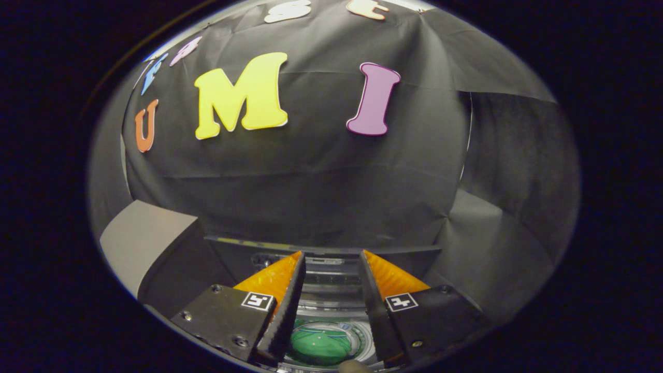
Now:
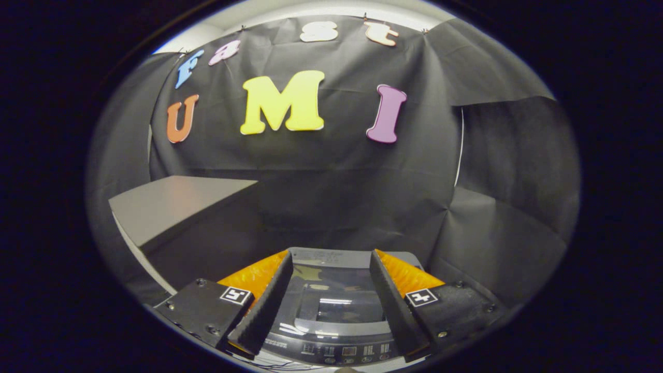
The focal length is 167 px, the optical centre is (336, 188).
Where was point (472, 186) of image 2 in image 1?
[476, 191]
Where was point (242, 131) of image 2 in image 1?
[198, 136]
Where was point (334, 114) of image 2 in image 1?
[302, 104]
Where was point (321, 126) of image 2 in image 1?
[285, 121]
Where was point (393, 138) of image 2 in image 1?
[383, 128]
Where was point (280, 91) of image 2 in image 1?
[234, 83]
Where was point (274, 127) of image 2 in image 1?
[230, 128]
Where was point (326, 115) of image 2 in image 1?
[291, 106]
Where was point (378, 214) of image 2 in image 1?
[365, 219]
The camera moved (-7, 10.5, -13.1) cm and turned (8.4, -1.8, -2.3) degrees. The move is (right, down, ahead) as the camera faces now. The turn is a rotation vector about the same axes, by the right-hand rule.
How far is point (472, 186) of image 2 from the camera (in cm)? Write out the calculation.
Match in image 1: (476, 191)
Lens distortion: too large to triangulate
Depth ≈ 52.1 cm
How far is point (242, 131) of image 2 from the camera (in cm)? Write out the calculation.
Match in image 1: (198, 136)
Lens distortion: too large to triangulate
Depth ≈ 59.1 cm
